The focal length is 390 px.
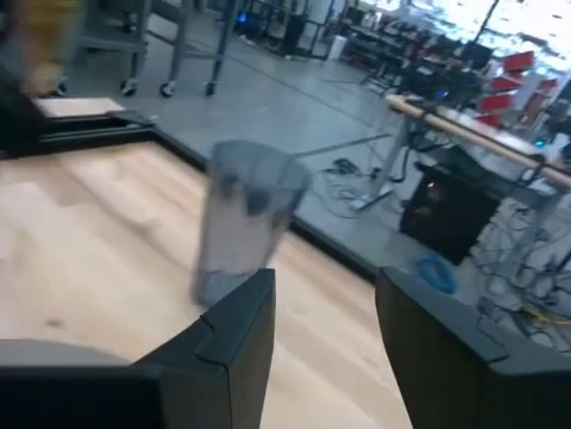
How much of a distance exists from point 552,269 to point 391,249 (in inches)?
45.84

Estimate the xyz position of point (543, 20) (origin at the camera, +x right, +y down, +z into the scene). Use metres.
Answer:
(2.431, -1.826, 3.597)

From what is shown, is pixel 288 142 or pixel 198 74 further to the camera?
pixel 198 74

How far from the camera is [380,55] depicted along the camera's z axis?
491.7cm

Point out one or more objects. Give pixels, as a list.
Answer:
- glass [246, 215]

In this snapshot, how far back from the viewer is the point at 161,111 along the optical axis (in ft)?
9.882

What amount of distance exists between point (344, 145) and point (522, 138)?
1.726 metres

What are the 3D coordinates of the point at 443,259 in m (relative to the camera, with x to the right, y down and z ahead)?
(1.018, 0.288, 2.475)

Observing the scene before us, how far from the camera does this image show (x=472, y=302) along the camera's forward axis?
2156 mm

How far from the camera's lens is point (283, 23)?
18.026 ft

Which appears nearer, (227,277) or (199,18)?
(227,277)

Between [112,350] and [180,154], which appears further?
[180,154]

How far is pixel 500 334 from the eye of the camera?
0.216 feet

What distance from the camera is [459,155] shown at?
2.493 m

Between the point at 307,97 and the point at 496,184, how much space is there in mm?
3062

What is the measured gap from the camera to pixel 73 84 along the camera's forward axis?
9.471 feet

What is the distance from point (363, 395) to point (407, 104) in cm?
213.6

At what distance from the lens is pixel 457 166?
2.457 metres
